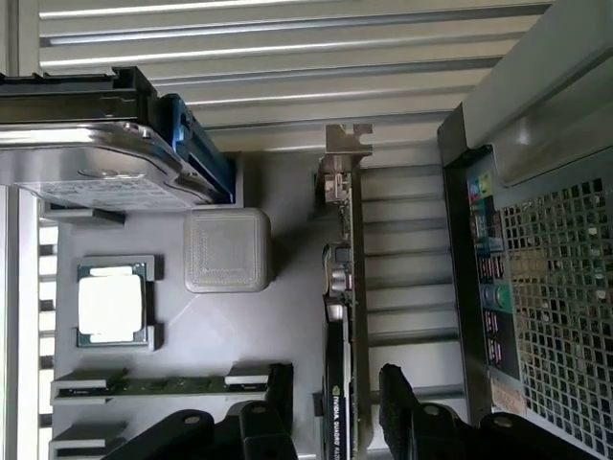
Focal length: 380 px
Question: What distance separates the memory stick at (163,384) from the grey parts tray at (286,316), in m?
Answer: 0.091 m.

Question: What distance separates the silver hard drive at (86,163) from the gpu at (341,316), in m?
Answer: 0.132 m.

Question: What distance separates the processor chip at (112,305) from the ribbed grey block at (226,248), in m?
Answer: 0.162 m.

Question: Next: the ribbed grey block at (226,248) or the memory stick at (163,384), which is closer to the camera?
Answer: The ribbed grey block.

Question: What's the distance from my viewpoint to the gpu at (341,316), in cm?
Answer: 18.9 cm.

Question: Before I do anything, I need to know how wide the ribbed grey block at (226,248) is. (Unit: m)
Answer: 0.030 m.

